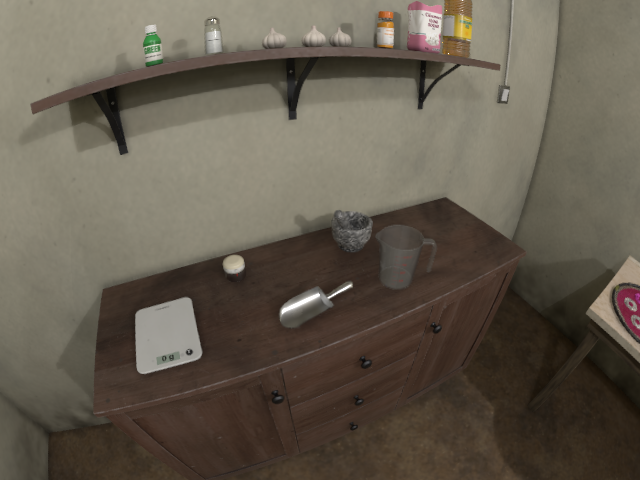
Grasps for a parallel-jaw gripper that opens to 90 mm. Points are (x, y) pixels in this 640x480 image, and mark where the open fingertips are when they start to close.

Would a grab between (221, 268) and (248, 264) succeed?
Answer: Yes

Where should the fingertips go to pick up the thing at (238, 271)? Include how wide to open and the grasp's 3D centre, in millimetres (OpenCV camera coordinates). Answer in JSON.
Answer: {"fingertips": [[221, 271], [248, 265]], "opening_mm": 81, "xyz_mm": [-247, 83, 894]}

